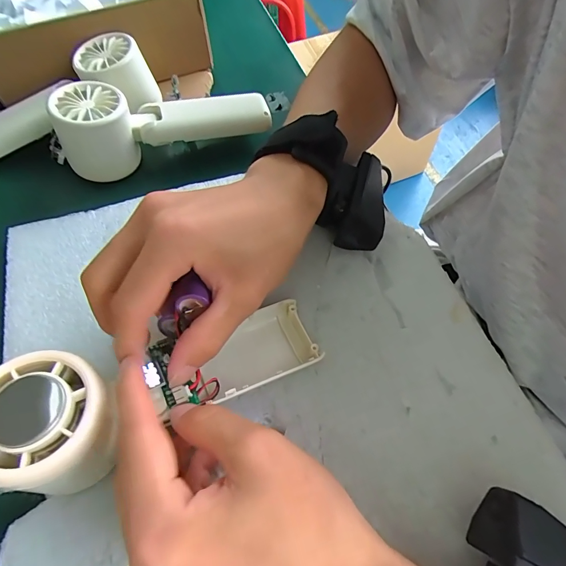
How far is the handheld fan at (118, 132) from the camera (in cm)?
29.9
